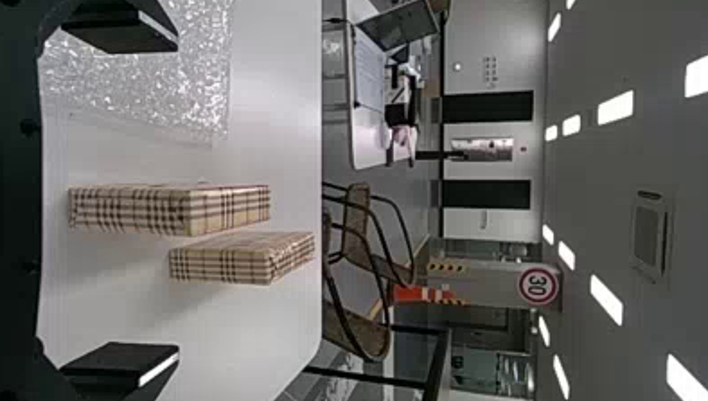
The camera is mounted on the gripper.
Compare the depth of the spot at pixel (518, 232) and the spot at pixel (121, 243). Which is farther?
I'd go with the spot at pixel (518, 232).
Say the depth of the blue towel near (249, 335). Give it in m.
No blue towel in view, so I can't say.
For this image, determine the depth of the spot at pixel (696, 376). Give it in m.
2.846 m, roughly.
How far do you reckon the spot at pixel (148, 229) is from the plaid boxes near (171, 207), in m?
Around 0.025 m.
